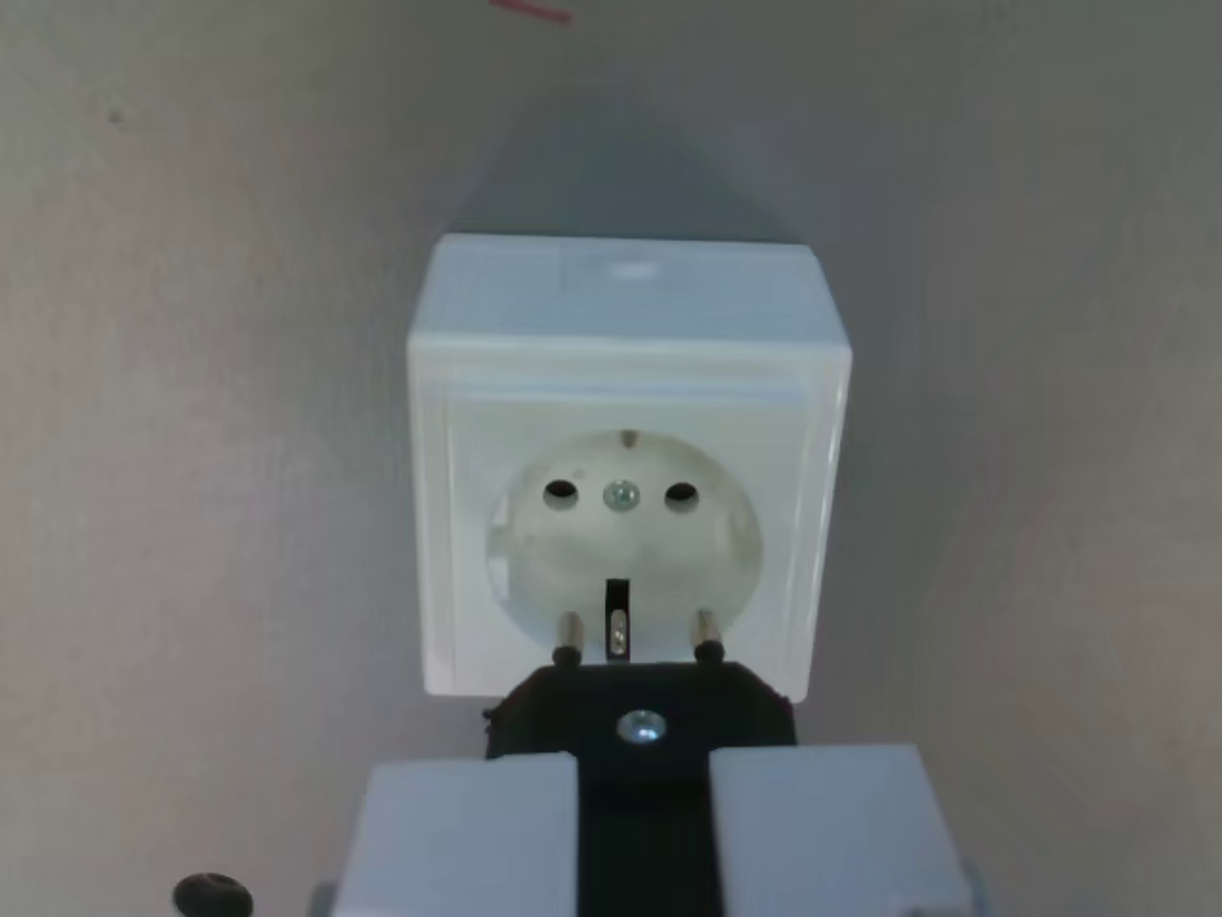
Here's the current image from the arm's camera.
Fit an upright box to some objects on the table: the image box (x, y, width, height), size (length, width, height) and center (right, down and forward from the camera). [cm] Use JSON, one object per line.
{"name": "white power socket", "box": [409, 235, 443, 464], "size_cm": [5.9, 5.9, 5.2], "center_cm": [0.2, -0.2, 18.4]}

